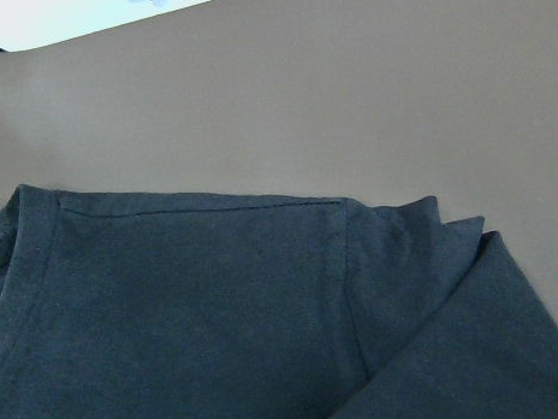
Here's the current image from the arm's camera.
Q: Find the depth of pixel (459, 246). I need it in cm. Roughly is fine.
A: 23 centimeters
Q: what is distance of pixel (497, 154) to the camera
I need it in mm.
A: 270 millimeters
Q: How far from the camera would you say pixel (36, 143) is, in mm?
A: 283 millimeters
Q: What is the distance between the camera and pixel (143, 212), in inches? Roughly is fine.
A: 10 inches
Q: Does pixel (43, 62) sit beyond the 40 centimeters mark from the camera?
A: no
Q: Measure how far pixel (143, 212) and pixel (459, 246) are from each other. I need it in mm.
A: 137 millimeters
